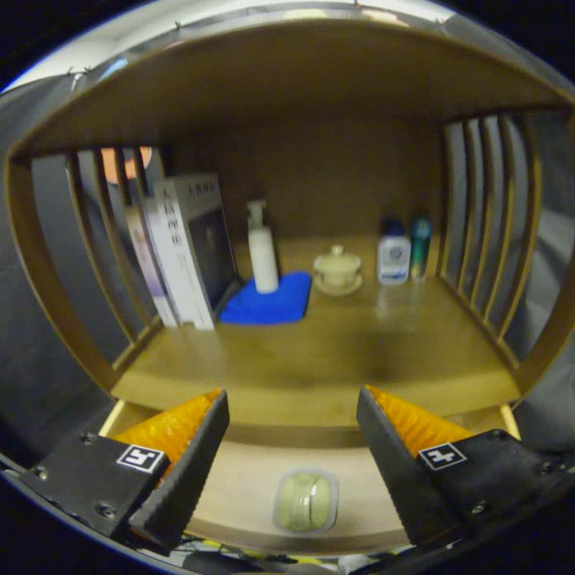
- Need depth of the lidded cup from the camera. Report lengths in inches.
- Maybe 17.3 inches.
- Need depth of the countertop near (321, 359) from the camera. Report lengths in inches.
- Maybe 13.0 inches.
- Need depth of the white pump bottle from the camera. Report lengths in inches.
- Maybe 18.1 inches.
- Need depth of the open drawer from the camera. Report lengths in inches.
- Maybe 10.2 inches.
- Need depth of the blue mat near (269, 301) from the camera. Report lengths in inches.
- Maybe 18.0 inches.
- Edge to edge, how wide is the lidded cup in inches?
- Probably around 3.4 inches.
